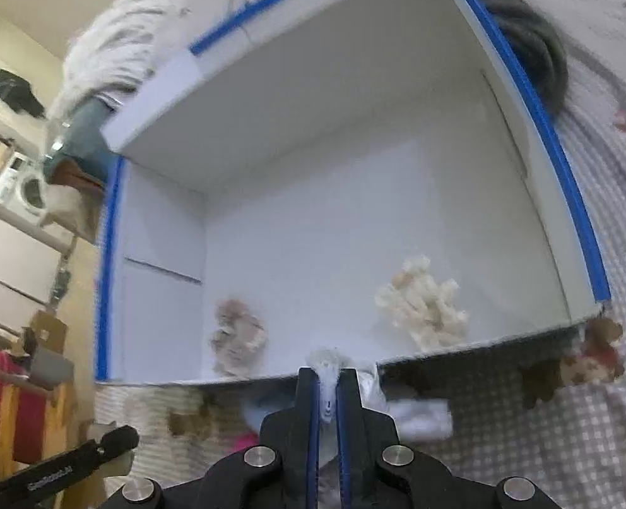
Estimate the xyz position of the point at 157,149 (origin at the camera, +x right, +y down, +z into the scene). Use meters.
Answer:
(-0.151, -0.104, 0.347)

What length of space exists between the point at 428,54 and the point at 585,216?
20.4 cm

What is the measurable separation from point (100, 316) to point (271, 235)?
16.9 centimetres

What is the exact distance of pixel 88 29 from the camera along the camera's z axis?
0.94 meters

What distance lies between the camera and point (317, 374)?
0.12 metres

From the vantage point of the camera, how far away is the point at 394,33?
0.806 feet

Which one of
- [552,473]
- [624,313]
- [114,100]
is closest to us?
[552,473]

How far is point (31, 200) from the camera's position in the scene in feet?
7.77

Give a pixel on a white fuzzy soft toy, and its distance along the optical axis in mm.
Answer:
(330, 382), 113 mm

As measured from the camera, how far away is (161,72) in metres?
0.43

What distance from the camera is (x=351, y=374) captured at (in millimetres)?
114

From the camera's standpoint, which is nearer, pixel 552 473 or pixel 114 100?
pixel 552 473

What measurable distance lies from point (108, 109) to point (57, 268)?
2341 millimetres

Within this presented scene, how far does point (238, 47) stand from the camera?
0.47m

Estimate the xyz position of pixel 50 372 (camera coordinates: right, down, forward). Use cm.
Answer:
(-125.7, 53.4, 147.8)

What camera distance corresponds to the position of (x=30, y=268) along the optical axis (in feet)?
7.26

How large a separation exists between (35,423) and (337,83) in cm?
177.4

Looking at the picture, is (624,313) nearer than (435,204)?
Yes
